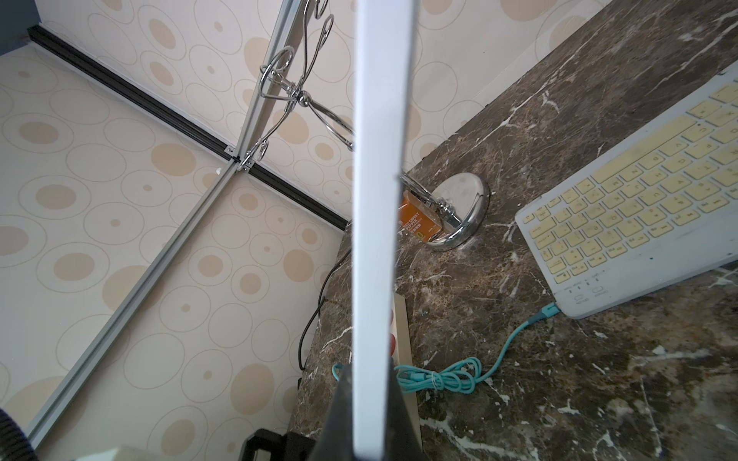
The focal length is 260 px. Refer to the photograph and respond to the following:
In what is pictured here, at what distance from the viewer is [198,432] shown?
56.5 cm

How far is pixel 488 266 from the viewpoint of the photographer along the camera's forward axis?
35.8cm

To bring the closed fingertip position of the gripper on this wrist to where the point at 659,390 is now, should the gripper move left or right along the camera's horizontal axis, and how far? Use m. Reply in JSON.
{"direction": "right", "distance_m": 0.211}

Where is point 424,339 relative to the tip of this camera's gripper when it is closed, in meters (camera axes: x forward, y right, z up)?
(0.298, 0.086, -0.107)

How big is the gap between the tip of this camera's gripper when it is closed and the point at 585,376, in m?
0.238

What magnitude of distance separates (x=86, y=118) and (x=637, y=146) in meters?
1.092

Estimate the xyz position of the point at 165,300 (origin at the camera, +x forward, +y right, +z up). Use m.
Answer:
(0.617, -0.484, -0.160)

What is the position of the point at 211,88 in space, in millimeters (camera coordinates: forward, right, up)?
(693, -419, 353)

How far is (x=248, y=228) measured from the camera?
80.1 centimetres

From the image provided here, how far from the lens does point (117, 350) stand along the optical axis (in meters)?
0.539

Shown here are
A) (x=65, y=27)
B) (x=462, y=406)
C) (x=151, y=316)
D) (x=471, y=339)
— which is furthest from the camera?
(x=65, y=27)

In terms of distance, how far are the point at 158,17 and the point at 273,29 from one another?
0.905 feet

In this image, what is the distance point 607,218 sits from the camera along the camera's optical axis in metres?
0.261

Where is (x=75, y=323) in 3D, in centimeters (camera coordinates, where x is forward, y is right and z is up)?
(52.1, -59.2, -17.9)

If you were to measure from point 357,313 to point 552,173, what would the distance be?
1.306 ft

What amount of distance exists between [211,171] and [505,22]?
0.830 m

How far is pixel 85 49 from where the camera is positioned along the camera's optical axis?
2.213ft

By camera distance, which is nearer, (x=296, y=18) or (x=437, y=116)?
(x=296, y=18)

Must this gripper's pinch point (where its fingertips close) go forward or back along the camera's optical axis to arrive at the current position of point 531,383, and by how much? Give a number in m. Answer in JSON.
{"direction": "forward", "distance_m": 0.158}

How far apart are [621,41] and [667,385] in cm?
40.6

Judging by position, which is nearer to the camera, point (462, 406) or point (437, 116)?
point (462, 406)

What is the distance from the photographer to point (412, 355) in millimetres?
395

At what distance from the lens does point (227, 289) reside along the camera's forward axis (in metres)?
0.704

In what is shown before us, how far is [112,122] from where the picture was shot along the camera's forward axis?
2.258 ft

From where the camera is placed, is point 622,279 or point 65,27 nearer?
point 622,279

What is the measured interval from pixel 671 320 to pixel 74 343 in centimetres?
88.6

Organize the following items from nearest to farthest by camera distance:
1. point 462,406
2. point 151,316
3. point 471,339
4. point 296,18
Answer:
point 462,406 → point 471,339 → point 296,18 → point 151,316
